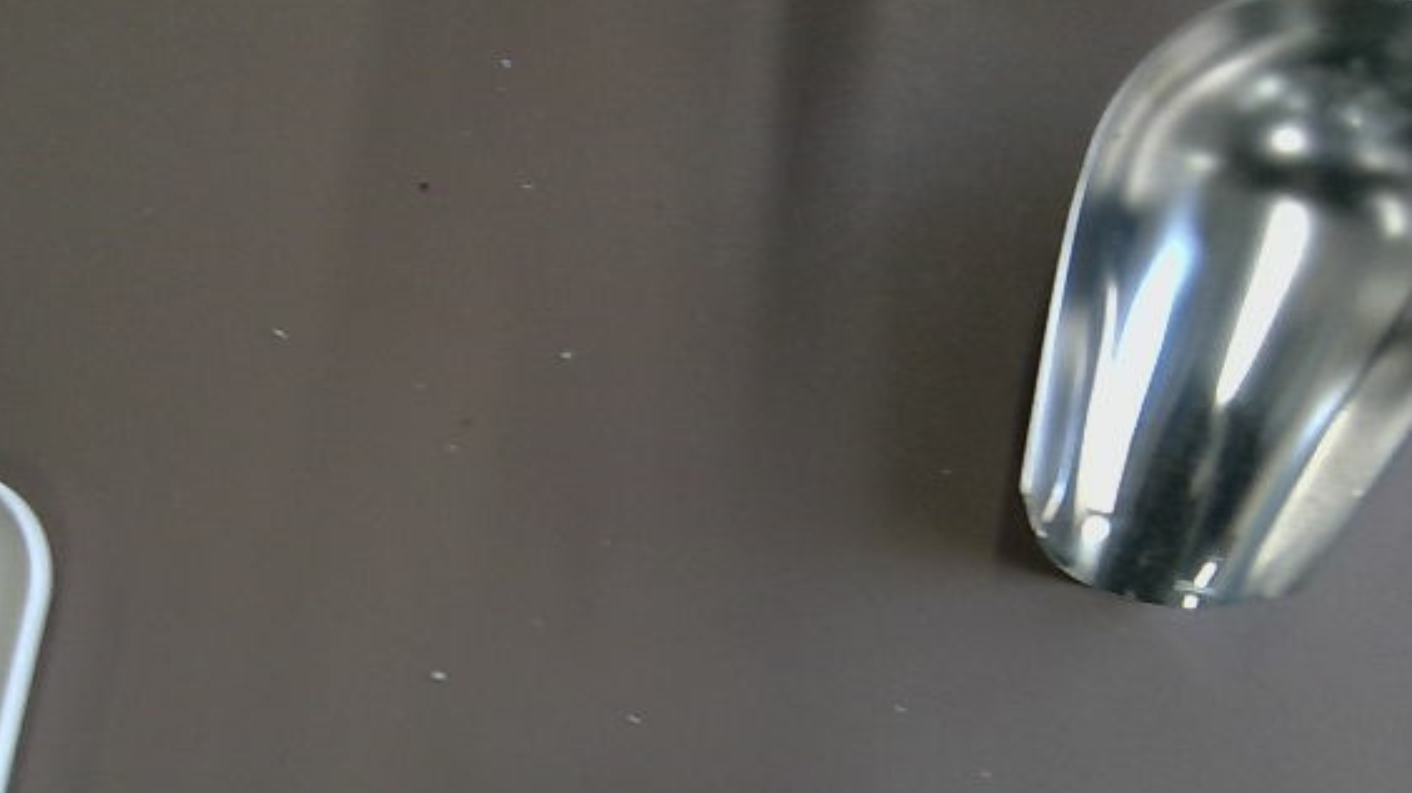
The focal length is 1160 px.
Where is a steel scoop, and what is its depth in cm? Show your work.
Pixel: (1225, 363)
Endpoints: (1216, 8), (1216, 601)
Size in the image = 601 - 8 = 593 px
Physical size: about 14.0 cm
Depth = focal length * physical size / size in the image = 1160 * 14.0 / 593 = 27.4 cm
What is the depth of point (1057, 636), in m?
0.30
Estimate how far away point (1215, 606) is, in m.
0.29
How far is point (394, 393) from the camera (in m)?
0.33
